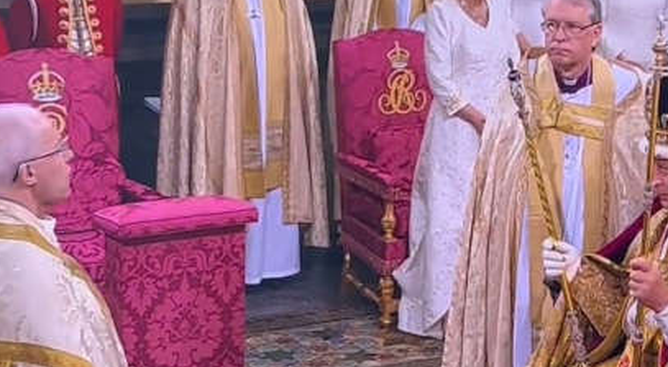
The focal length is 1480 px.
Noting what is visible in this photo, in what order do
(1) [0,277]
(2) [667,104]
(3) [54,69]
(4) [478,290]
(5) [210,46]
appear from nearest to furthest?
1. (1) [0,277]
2. (2) [667,104]
3. (4) [478,290]
4. (3) [54,69]
5. (5) [210,46]

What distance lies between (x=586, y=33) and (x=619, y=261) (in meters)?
0.76

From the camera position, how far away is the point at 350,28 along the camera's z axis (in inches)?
310

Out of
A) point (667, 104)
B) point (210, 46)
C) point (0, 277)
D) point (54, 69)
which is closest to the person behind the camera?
point (0, 277)

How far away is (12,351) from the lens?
3370mm

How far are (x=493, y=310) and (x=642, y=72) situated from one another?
935 mm

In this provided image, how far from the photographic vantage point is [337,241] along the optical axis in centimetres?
835

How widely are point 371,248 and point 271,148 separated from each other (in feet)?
2.98

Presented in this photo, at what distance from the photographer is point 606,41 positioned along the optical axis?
334 inches

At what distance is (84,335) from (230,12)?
4236mm

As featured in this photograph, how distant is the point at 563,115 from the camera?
4887 millimetres

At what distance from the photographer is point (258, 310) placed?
7.41 meters

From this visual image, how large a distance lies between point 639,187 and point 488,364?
0.76 metres

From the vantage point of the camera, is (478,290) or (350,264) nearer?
(478,290)

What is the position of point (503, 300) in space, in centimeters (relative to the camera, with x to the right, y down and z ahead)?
(55, 38, 485)

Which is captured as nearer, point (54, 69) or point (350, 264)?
point (54, 69)

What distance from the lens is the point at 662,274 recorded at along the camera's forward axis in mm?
3979

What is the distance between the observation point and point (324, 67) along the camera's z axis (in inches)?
351

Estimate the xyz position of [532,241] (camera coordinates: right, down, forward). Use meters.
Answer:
(0.66, 0.19, 4.92)

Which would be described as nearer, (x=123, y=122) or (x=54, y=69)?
(x=54, y=69)

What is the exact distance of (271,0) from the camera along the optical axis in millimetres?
7594

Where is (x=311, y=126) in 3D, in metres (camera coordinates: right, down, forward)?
(-0.12, -0.30, 7.79)

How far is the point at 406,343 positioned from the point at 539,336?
1.96 meters
